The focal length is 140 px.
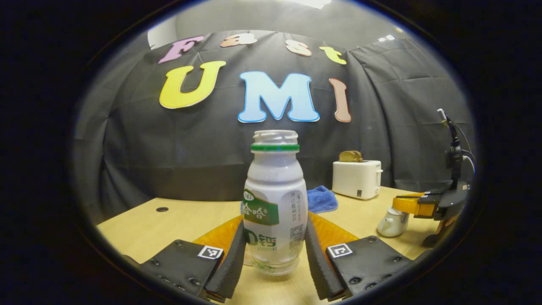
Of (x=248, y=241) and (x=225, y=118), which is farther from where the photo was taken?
(x=225, y=118)

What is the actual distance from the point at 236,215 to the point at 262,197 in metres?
0.382

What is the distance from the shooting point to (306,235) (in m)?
0.093

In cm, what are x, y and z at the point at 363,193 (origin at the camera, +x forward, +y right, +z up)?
(41.4, 34.6, -16.7)

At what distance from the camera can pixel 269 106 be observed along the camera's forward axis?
57.1 centimetres

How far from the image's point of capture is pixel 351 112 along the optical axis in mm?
658

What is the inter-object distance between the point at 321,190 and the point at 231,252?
1.695ft

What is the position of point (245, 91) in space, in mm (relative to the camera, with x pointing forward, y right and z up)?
(561, -125, 337)

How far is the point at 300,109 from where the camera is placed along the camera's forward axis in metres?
0.590

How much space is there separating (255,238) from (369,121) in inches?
36.02

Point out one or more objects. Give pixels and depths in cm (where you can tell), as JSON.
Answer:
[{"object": "water bottle", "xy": [275, 203]}, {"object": "table", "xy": [169, 220], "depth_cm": 28.8}]

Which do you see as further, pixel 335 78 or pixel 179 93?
pixel 335 78

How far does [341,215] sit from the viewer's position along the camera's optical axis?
1.096ft

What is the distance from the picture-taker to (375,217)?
0.871ft

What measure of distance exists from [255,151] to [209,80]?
2.251 feet

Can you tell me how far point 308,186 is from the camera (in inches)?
23.44

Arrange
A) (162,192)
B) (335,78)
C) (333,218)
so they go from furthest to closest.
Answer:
(335,78) → (162,192) → (333,218)

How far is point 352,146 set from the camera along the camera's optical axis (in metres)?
0.639
